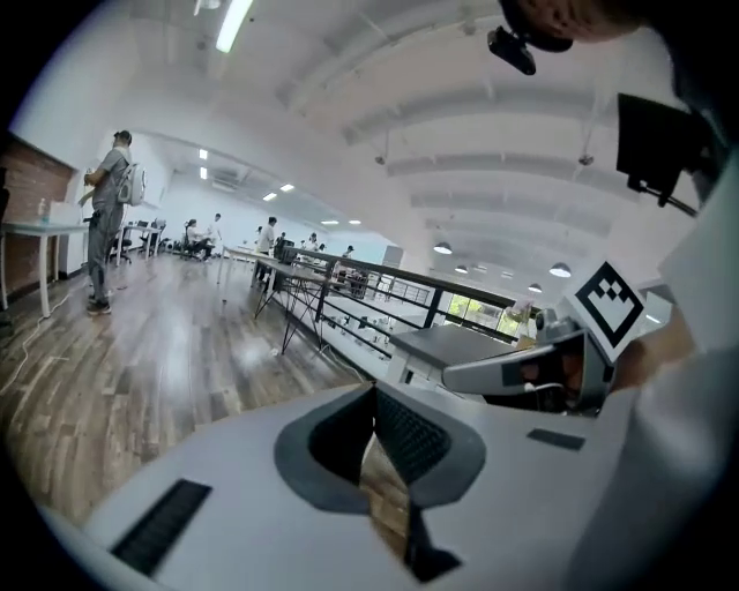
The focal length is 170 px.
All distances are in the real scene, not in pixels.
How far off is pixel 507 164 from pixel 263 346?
4.71m

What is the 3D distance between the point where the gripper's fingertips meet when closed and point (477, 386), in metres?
0.09

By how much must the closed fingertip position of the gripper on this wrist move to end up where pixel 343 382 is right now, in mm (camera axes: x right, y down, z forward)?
(-215, 657, 1235)

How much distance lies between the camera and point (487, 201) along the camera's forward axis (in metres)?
3.70

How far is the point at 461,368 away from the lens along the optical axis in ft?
0.45

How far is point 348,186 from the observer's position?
3493mm

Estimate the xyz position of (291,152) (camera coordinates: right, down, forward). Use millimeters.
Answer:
(-1345, -2518, 2386)

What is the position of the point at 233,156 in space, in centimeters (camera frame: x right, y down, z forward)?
(-202.3, -211.3, 179.0)

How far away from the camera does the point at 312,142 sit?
8.350 ft

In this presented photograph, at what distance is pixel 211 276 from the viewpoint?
3.01 m

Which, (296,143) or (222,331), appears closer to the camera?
(222,331)

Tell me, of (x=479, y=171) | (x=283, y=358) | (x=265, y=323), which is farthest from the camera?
(x=479, y=171)

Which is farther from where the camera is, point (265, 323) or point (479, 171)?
point (479, 171)

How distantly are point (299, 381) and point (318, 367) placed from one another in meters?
0.26

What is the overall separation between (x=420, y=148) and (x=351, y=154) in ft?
4.90

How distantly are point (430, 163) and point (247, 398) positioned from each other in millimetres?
4819

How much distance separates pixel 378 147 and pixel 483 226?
383.6cm

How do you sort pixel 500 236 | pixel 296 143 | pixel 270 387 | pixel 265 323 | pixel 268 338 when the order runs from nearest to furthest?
1. pixel 270 387
2. pixel 268 338
3. pixel 265 323
4. pixel 296 143
5. pixel 500 236

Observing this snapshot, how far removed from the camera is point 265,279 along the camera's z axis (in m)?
3.69

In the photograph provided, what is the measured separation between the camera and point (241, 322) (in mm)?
1725

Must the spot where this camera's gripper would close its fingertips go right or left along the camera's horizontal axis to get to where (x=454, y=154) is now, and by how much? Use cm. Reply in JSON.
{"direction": "right", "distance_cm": 172.7}

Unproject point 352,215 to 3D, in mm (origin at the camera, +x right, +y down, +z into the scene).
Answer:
(-373, -1914, 3855)

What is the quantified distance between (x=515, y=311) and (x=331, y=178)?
3.79 metres

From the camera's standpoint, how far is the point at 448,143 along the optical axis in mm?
2495

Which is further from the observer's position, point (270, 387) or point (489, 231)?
point (489, 231)

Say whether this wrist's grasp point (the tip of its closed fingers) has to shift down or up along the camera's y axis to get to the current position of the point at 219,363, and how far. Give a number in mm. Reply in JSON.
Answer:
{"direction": "down", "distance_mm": 437}

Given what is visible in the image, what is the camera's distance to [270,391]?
0.98 m
